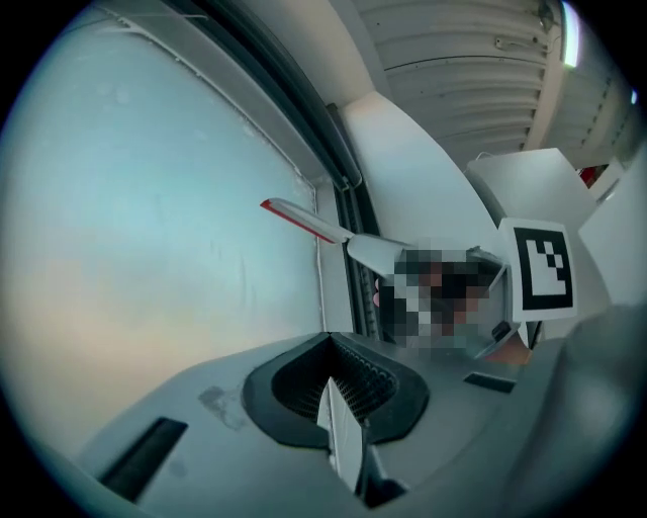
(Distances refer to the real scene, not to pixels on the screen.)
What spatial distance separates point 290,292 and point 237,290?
0.077m

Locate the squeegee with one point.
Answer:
(302, 218)

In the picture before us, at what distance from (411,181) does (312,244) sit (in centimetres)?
30.0

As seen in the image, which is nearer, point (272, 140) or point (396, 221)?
point (272, 140)

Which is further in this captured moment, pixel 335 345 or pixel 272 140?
pixel 272 140

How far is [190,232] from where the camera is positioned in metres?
0.102

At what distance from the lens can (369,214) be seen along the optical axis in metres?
0.316

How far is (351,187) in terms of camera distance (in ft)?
1.072

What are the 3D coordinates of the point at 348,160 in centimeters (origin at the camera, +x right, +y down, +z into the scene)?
(4.4, -20.1, 28.3)

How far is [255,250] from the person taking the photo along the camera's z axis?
162mm

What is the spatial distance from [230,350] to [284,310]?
7.9 centimetres

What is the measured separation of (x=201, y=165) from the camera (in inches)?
4.57

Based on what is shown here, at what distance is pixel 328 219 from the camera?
0.308m

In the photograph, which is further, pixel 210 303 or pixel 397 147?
pixel 397 147

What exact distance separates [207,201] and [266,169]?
126 millimetres

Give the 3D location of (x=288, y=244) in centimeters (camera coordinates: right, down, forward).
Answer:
(-5.6, -2.0, 21.9)

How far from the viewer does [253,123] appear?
195 millimetres

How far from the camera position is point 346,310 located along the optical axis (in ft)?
0.769
